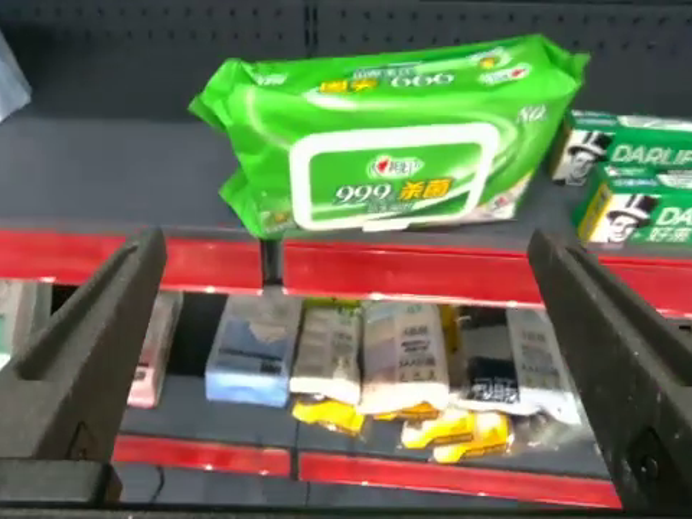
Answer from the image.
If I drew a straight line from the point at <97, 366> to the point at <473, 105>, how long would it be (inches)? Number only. 9.5
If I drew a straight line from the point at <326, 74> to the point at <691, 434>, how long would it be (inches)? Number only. 10.2
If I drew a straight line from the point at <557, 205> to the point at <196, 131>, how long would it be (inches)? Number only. 12.0
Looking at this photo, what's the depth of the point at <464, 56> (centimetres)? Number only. 29.6
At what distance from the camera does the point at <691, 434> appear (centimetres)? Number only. 7.3
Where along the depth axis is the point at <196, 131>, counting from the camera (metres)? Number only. 0.419
